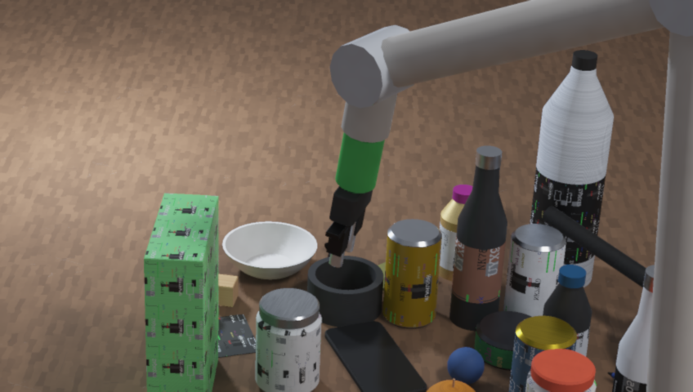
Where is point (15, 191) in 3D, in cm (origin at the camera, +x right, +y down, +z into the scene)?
(-46.9, -0.6, 209.0)

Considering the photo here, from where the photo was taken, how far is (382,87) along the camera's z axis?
1.346 meters

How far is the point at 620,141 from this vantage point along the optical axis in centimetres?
232.5

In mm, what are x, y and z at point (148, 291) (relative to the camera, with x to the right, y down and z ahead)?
(-205, 98, 1524)

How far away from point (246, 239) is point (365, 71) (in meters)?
0.641

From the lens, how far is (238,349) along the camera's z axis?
1.753 m

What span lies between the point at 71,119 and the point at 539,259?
0.883m

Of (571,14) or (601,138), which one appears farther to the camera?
(601,138)

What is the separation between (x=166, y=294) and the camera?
5.002 ft

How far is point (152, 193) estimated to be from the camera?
2.101 m

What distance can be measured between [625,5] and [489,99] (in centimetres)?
127.9

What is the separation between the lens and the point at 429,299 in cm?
179.7

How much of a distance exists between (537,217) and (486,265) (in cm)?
14.8

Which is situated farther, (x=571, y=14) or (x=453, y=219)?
(x=453, y=219)

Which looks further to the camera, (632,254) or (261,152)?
(261,152)

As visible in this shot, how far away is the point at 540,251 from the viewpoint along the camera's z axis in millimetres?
1756

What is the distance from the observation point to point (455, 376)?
1.693 metres
